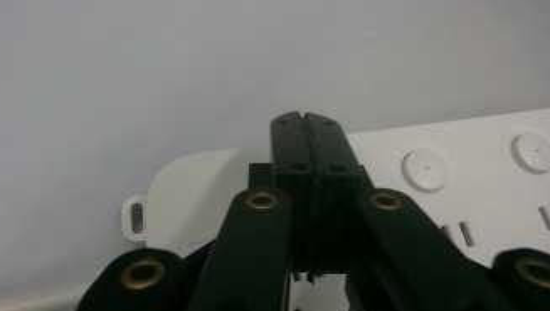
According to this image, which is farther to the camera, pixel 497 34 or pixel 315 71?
pixel 497 34

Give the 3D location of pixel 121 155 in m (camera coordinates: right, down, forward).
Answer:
(-0.060, 0.000, 0.143)

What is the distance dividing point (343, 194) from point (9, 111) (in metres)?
0.141

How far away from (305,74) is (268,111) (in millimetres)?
27

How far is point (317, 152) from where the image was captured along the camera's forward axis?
0.089 meters

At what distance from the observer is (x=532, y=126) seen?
131 millimetres

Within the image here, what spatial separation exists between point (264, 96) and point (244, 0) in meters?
0.057

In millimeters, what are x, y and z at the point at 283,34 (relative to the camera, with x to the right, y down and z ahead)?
(4, -58, 177)

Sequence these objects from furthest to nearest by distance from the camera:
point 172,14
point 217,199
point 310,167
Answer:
point 172,14, point 217,199, point 310,167

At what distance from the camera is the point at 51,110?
0.148 m

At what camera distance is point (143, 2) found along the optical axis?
0.177 metres

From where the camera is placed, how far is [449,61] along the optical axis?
0.181 meters

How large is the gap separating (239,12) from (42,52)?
90 mm

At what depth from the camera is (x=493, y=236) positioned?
0.112 meters

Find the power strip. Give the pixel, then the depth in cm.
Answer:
[510, 187], 12.0 cm

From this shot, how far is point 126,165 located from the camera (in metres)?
0.142

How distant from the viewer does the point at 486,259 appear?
109 mm

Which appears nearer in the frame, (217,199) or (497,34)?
(217,199)
